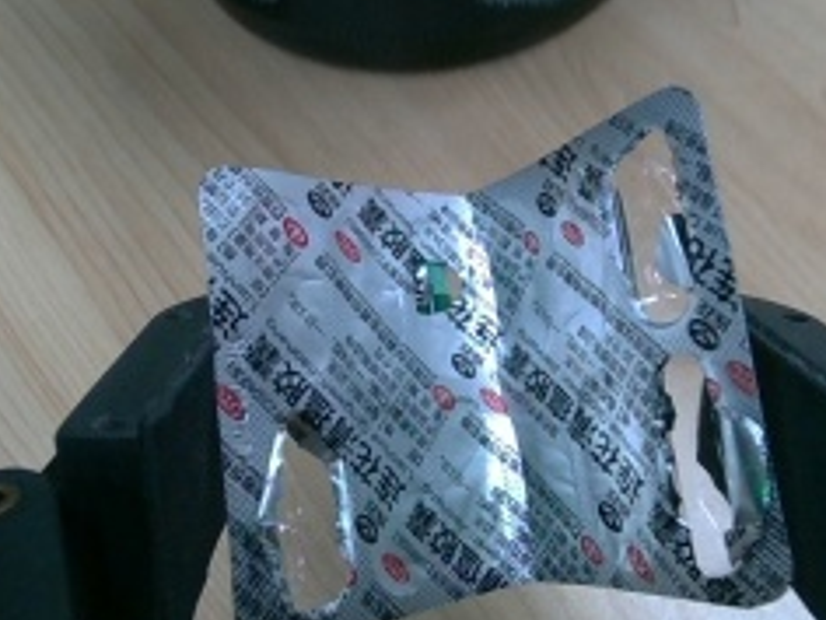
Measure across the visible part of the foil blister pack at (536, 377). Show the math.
True span ≈ 5.5 cm
Opposite edges: (222, 433), (746, 341)
Span in the image = √((746 − 222)² + (433 − 341)²) = 532 px
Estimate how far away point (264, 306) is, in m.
0.081
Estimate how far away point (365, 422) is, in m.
0.081
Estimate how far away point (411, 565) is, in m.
0.079
